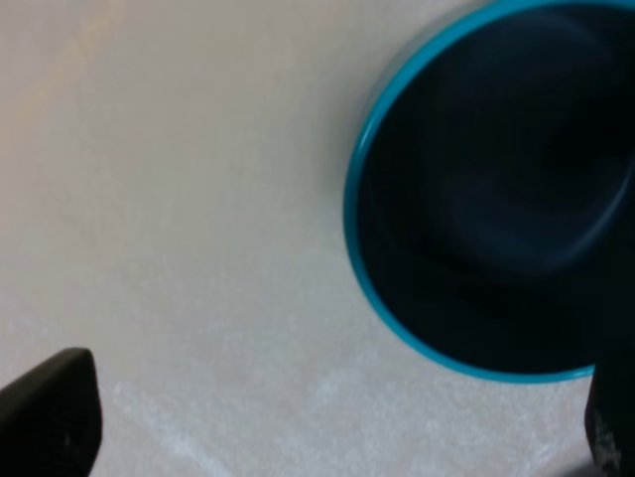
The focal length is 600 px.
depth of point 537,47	7.9 inches
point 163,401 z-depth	10.8 inches
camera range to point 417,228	8.8 inches
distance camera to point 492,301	8.6 inches
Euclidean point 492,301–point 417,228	1.5 inches
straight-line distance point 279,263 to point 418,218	2.5 inches
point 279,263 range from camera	9.9 inches
